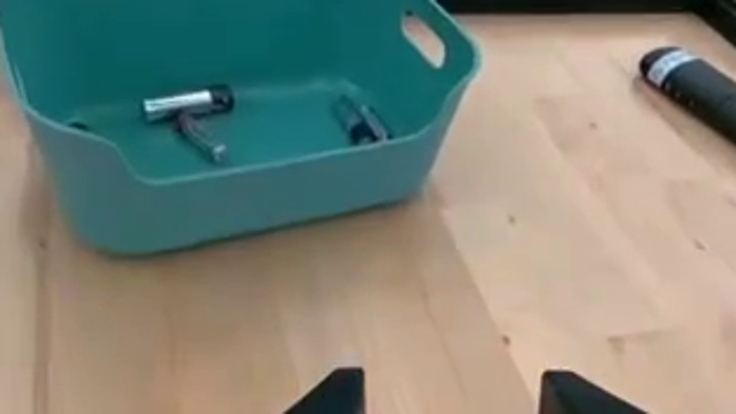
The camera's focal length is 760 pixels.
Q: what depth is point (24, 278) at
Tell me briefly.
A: It's roughly 13.0 in from the lens.
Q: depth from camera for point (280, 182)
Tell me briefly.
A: I'd say 13.3 in.
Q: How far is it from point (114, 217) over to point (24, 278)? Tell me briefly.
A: I get 2.0 in.
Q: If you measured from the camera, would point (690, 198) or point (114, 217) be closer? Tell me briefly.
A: Point (114, 217) is nearer the lens.
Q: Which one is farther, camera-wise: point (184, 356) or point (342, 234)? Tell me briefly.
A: That's point (342, 234).
